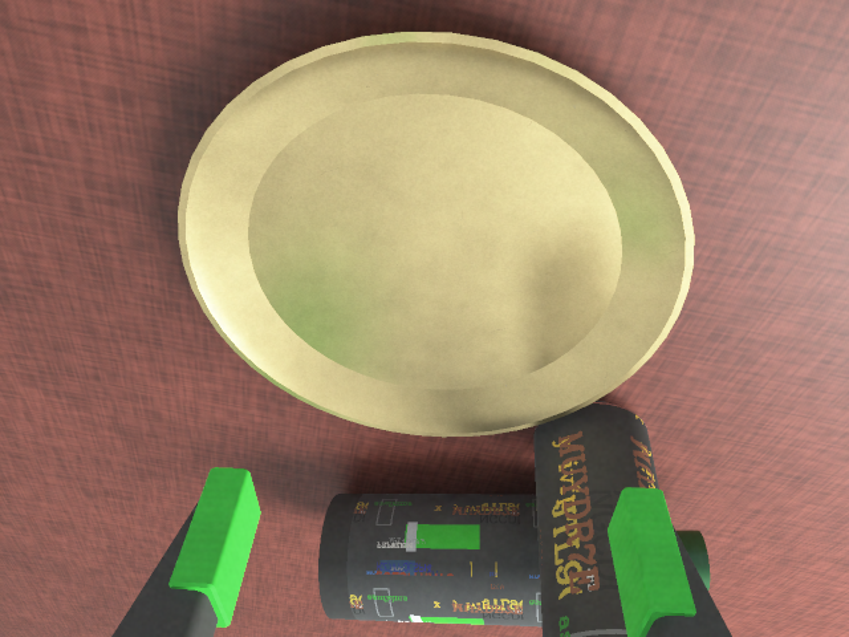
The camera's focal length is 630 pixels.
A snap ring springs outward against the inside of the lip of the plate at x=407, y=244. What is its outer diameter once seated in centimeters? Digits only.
17.9
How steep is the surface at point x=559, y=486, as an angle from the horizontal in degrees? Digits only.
90
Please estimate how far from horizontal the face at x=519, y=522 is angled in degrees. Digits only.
84
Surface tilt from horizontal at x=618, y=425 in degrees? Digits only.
90
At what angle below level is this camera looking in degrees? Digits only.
46
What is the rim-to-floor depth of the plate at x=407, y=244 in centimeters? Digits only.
1.0
